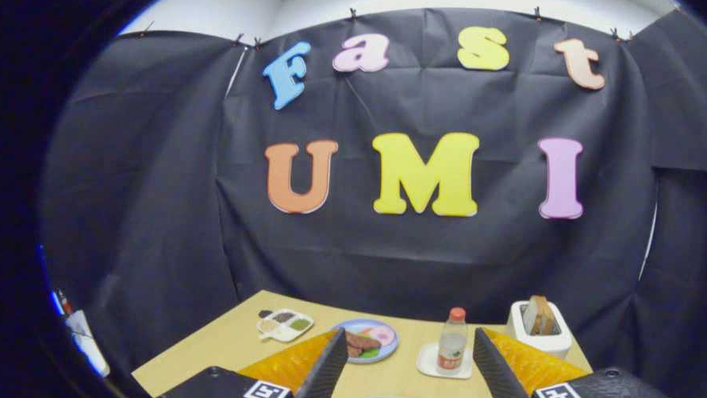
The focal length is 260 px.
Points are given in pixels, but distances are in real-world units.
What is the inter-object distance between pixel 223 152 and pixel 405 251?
995 mm

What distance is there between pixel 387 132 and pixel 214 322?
996mm

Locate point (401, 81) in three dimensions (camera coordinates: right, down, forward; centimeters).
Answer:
(14.9, -51.3, 86.1)

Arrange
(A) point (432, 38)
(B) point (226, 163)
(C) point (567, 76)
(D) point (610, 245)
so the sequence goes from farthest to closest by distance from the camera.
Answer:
1. (B) point (226, 163)
2. (A) point (432, 38)
3. (C) point (567, 76)
4. (D) point (610, 245)

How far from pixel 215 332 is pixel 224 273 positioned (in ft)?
1.553

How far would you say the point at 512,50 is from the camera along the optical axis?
675 mm

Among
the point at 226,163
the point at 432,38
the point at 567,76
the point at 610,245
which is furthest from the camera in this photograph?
the point at 226,163

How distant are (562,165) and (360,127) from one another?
0.722 m

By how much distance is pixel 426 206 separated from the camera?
81.5 cm

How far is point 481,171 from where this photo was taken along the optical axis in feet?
2.445

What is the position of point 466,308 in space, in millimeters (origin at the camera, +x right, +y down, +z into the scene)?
(376, 438, 748)

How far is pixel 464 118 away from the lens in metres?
0.769

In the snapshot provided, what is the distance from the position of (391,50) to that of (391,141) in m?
0.478

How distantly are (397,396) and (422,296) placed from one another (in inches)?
18.28

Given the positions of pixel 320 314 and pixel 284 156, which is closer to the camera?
pixel 320 314

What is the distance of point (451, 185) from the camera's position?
783 mm

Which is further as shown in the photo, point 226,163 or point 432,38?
point 226,163

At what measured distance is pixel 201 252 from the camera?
1004mm

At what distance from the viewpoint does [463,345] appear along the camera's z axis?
40.5cm

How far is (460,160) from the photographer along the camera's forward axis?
77.2 centimetres

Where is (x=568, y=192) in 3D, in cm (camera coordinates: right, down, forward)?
(67.5, -4.4, 60.6)

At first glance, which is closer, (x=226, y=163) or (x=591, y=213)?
(x=591, y=213)

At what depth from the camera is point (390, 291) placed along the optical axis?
2.798 ft
